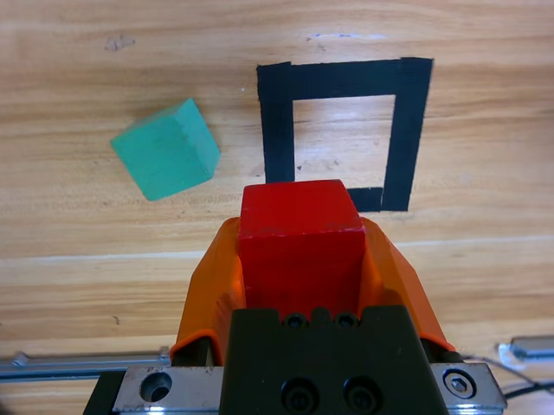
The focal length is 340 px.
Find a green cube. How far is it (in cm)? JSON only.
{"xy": [168, 150], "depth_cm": 17.8}
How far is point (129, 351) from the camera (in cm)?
31.5
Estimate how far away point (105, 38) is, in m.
0.19
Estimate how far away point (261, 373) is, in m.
0.07
